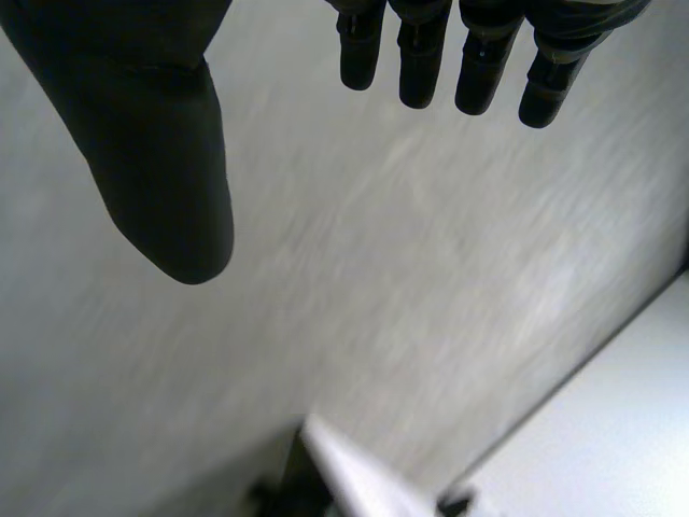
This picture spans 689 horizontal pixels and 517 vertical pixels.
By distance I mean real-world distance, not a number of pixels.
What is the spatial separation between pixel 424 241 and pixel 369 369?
0.41 meters

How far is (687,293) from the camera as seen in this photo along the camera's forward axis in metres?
1.81

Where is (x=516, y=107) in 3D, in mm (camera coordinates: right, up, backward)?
(396, 334, -952)

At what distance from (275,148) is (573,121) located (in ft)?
2.58

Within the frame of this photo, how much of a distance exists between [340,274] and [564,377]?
1.51 m

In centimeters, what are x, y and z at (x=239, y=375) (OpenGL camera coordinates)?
(-23.5, -28.0, -98.5)

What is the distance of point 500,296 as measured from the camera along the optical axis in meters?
1.32

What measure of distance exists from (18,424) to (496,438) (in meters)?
1.83

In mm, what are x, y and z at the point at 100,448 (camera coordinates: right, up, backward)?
(-523, -422, -915)

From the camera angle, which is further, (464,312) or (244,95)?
(464,312)

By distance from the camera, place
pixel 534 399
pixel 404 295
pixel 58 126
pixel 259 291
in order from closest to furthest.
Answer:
1. pixel 58 126
2. pixel 259 291
3. pixel 404 295
4. pixel 534 399

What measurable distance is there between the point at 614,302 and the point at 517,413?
0.64 m

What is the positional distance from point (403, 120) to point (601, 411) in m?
1.56

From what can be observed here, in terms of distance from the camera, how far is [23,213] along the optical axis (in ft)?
2.03

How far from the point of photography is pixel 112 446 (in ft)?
3.05

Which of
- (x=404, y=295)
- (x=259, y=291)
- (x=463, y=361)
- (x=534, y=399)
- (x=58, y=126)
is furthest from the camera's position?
(x=534, y=399)

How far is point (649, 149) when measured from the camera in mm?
1287

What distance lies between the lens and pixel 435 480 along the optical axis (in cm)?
186.9

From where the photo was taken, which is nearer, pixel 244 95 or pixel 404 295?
pixel 244 95

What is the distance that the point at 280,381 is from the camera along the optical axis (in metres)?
1.06

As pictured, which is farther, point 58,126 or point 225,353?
point 225,353

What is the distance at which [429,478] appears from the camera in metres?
1.82

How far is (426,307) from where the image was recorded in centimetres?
117.1
